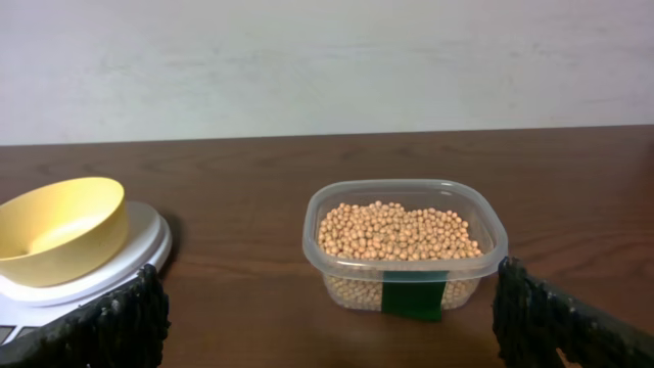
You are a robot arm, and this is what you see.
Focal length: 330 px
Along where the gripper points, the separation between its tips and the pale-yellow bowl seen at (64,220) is 21.5 cm.
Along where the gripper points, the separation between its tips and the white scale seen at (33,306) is 13.2 cm.
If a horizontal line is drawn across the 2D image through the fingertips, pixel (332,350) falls below it.
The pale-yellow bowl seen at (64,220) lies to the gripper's left.
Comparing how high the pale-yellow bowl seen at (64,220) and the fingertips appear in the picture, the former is higher.
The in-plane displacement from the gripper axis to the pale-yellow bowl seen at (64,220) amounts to 26.6 cm left and 10.3 cm down.
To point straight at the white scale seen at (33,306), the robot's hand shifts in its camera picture down.
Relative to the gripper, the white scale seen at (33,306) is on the left.
